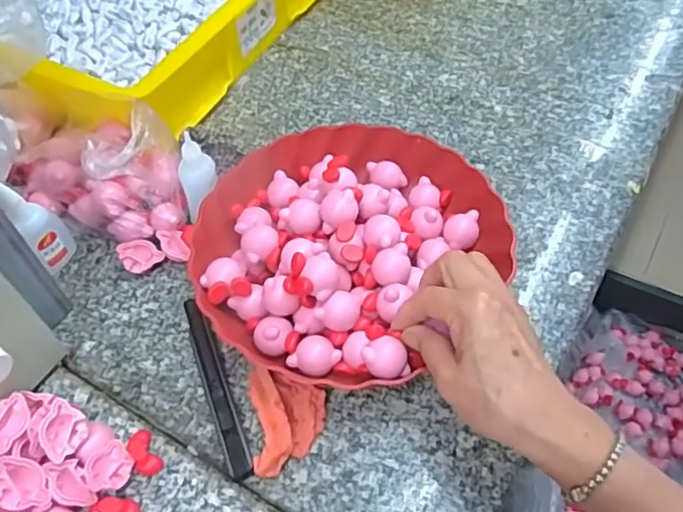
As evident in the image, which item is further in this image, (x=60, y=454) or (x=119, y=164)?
(x=119, y=164)

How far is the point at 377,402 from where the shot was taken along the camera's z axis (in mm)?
436

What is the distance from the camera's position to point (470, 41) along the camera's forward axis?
70.1 centimetres

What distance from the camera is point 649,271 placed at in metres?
1.431

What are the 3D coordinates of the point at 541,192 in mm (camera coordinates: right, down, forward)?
(186, -59, 553)

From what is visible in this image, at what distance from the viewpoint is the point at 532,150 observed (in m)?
0.586

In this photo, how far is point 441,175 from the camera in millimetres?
530

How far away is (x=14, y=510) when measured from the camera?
36.3 centimetres

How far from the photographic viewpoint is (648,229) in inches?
59.28

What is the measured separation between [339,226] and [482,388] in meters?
0.179

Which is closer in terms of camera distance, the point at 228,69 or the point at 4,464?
the point at 4,464

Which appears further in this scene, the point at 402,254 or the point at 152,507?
the point at 402,254

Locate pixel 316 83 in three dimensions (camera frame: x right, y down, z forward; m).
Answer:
(-0.027, -0.188, 0.659)

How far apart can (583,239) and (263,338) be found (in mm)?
289

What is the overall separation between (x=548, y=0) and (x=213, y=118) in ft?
1.467

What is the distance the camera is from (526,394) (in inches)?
13.06

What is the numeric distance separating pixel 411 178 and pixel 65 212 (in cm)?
30.6

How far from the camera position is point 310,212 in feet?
1.561

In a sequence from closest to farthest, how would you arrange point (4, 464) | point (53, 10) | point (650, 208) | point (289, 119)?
point (4, 464) → point (289, 119) → point (53, 10) → point (650, 208)

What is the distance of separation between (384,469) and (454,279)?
0.137m

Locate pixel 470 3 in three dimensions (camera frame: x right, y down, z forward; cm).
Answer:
(16.2, -31.6, 74.8)

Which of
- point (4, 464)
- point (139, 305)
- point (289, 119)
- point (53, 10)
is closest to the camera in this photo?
point (4, 464)

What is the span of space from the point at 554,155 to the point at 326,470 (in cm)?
37.1
